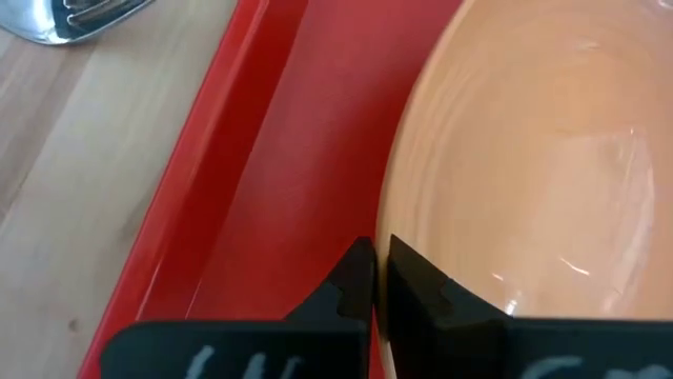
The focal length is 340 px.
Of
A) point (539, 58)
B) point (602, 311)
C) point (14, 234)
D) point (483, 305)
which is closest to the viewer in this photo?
point (483, 305)

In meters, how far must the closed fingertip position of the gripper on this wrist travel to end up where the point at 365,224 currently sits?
0.03

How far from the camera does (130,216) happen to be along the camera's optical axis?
11.6cm

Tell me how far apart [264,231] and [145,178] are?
45 millimetres

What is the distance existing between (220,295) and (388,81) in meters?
0.11

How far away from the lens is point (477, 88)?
0.401 ft

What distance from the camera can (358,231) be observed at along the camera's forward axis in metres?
0.14

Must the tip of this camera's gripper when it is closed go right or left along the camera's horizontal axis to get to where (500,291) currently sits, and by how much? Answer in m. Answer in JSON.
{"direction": "right", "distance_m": 0.055}

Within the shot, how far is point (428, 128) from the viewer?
0.360ft

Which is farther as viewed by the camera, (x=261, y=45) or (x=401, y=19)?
(x=401, y=19)

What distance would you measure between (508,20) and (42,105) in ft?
0.53

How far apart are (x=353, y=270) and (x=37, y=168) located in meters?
0.11

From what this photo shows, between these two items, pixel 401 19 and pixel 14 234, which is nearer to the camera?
pixel 14 234

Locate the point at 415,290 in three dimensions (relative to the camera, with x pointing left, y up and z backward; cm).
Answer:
(-1.5, -2.0, -6.8)

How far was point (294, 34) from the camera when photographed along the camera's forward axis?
132 millimetres

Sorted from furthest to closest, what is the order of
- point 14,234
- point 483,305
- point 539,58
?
point 539,58 > point 14,234 > point 483,305

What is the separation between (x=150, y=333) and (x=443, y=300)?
49 millimetres

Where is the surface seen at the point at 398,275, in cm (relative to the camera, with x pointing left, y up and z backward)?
(-1.3, -1.9, -7.6)

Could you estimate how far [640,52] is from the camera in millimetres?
148

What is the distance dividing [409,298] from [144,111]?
110 mm

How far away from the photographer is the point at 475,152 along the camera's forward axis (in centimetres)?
12.8

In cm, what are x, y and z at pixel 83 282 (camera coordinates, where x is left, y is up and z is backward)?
(8.4, -3.0, -11.1)

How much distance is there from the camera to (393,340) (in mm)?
80

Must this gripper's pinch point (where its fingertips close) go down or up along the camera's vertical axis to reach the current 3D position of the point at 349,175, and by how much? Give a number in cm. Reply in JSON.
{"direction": "up", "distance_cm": 2.5}

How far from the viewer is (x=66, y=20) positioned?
11.1cm

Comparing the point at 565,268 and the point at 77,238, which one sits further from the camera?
the point at 565,268

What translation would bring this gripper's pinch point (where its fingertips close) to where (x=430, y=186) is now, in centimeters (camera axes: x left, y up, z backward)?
(-2.1, 2.0, -0.6)
